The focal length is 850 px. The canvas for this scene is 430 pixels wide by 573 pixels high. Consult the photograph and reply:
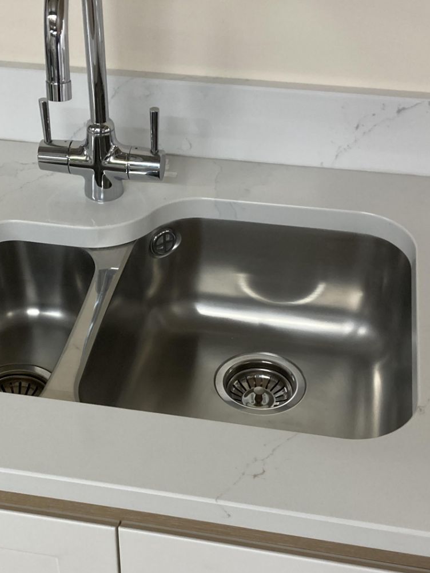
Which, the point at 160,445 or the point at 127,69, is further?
the point at 127,69

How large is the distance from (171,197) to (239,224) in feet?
0.34

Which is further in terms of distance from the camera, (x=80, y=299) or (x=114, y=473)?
(x=80, y=299)

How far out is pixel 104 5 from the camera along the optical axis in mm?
1193

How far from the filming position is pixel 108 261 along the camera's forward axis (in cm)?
113

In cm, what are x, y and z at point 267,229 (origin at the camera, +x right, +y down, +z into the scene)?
(7, -8, 121)

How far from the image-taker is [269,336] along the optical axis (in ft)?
4.09

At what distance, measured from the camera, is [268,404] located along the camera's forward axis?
1137mm

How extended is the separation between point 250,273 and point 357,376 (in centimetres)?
22

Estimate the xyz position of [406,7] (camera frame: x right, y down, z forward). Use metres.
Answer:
(0.24, -0.35, 1.14)

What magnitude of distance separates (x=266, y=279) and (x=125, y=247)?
225 mm

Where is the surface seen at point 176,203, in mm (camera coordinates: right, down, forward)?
(-54, -114, 1185)

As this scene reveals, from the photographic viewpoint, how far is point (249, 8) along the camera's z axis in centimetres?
117

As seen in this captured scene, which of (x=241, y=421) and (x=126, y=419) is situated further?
(x=241, y=421)

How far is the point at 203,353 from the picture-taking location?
1223 millimetres

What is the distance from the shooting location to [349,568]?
31.8 inches

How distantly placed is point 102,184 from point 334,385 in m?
0.42

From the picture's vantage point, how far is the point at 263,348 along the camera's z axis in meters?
1.23

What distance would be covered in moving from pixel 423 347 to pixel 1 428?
46 centimetres

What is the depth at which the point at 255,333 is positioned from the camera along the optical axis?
1.25m

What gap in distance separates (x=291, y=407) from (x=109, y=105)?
506 mm
